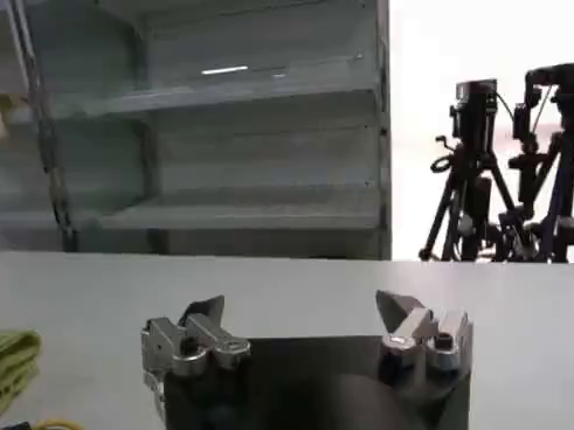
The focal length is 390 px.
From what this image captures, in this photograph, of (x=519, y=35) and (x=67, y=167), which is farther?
(x=519, y=35)

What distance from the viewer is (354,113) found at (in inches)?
52.76

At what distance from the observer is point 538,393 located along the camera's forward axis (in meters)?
0.293

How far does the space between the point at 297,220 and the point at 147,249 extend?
751 millimetres

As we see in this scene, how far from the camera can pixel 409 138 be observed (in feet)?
4.364

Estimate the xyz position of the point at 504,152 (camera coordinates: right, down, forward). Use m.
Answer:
(0.752, -0.216, 1.320)

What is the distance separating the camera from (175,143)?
1538mm

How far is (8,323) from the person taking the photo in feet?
1.594

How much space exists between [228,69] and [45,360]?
4.088 ft

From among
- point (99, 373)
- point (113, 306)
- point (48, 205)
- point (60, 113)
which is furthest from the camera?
point (48, 205)

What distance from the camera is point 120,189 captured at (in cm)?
141.2

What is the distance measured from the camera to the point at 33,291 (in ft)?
1.907

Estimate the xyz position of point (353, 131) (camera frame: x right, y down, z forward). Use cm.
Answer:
(23.3, -29.1, 135.5)

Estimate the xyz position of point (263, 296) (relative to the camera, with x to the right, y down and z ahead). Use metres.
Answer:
(-0.030, 0.105, 0.500)

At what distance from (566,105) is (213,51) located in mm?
1146

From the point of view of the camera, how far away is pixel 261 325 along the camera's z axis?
428 millimetres

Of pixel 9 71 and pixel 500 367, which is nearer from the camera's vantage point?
pixel 500 367

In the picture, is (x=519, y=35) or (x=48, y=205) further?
(x=48, y=205)

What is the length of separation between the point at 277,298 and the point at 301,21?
1148 millimetres

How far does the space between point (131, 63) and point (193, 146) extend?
378 mm

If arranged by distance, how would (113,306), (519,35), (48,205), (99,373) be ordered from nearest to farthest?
(99,373)
(113,306)
(519,35)
(48,205)

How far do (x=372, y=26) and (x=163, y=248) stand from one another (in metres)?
1.157

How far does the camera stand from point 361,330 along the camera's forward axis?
403 millimetres
